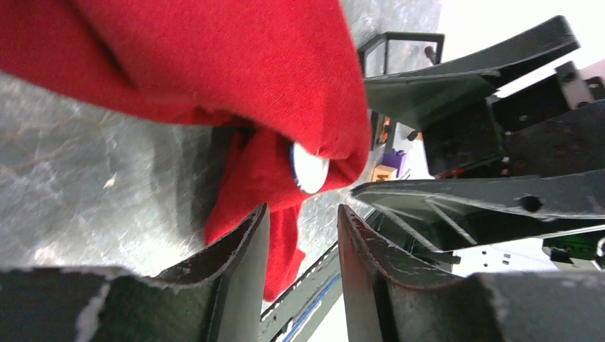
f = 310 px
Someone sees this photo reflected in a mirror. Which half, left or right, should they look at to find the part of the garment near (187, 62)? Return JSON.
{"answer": "right"}
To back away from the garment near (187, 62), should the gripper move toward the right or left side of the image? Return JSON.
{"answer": "right"}
